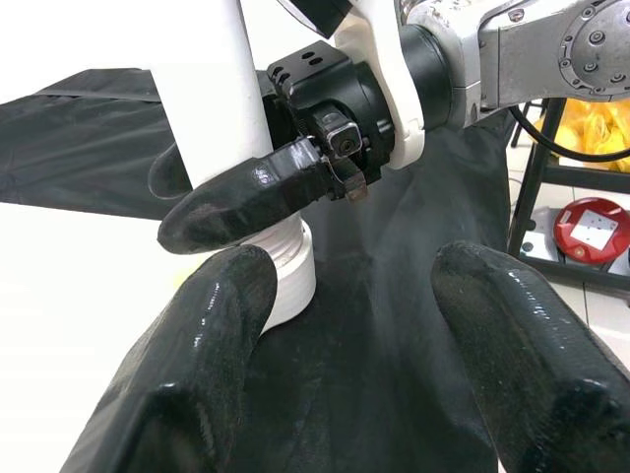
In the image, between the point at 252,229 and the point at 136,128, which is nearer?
the point at 252,229

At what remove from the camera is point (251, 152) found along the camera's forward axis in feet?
0.47

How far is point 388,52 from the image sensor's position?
0.457 ft

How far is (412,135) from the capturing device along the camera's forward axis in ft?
0.49

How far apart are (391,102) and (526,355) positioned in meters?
0.11

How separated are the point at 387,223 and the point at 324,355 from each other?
10.2cm

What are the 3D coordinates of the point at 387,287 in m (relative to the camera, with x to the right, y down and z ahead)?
(0.036, 0.027, 0.216)

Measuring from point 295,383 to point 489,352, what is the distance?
12.5 centimetres

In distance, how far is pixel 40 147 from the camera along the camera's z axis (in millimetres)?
396

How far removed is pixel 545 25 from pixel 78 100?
0.52 metres

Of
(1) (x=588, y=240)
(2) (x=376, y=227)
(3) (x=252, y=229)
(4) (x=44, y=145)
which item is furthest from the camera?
(1) (x=588, y=240)

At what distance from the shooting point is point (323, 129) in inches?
5.30

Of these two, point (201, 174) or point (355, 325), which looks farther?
point (355, 325)

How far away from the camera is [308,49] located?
153mm

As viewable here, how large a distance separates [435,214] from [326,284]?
0.09 meters

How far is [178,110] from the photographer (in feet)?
0.45

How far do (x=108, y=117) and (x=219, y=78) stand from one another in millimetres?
369

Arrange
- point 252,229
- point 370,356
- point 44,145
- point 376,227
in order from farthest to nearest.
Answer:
point 44,145
point 376,227
point 370,356
point 252,229

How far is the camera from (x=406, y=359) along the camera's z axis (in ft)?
0.60

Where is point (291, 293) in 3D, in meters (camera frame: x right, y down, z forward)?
(-0.014, 0.027, 0.193)

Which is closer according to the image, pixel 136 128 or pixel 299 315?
pixel 299 315

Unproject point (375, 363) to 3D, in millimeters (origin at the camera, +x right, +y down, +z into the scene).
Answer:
(25, 58, 183)

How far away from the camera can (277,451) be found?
6.24 inches
